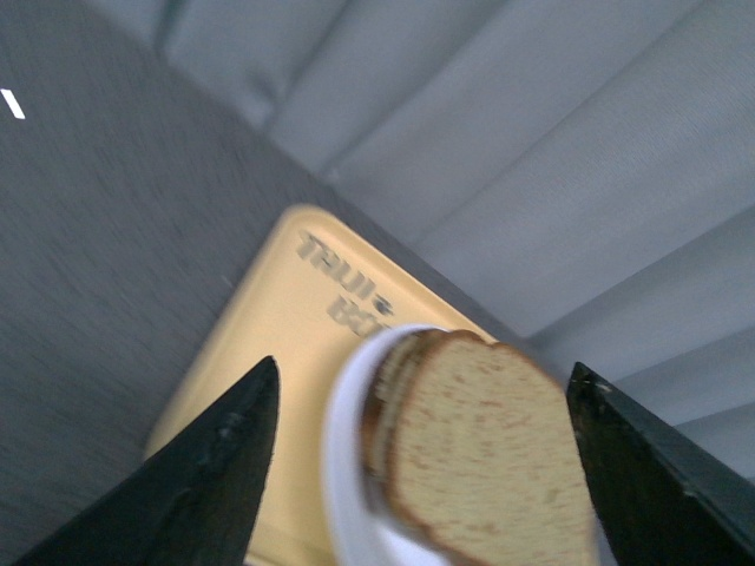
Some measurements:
* **the plate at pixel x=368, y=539 offset left or right of the jaws:** 0.014 m to the left
* **camera-to-plate distance:** 0.223 m
* **the plate vert. offset from the gripper's centerline, wrist cam:** 0.148 m down
